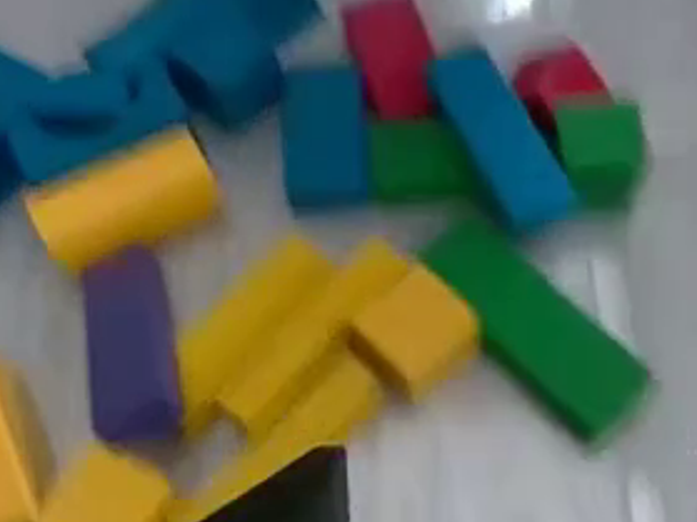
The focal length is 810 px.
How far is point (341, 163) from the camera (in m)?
0.295
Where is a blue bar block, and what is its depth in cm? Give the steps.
Position in the image: (523, 173)
Opposite edges: (470, 155), (530, 122)
Size in pixels = √((530 − 470)² + (155 − 122)²) = 68 px
Physical size ≈ 2.4 cm
Depth = focal length × physical size / size in pixels = 810 × 2.4 / 68 = 28.6 cm
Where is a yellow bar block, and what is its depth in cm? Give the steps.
Position in the image: (138, 196)
Opposite edges: (43, 240), (205, 166)
Size in pixels = √((205 − 43)² + (240 − 166)²) = 178 px
Physical size ≈ 5.8 cm
Depth = focal length × physical size / size in pixels = 810 × 5.8 / 178 = 26.4 cm
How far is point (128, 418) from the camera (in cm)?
24.1
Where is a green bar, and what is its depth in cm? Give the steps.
Position in the image: (550, 345)
Opposite edges: (436, 240), (626, 414)
Size in pixels = √((626 − 436)² + (414 − 240)²) = 258 px
Physical size ≈ 8.7 cm
Depth = focal length × physical size / size in pixels = 810 × 8.7 / 258 = 27.3 cm
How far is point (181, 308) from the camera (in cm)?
28.7
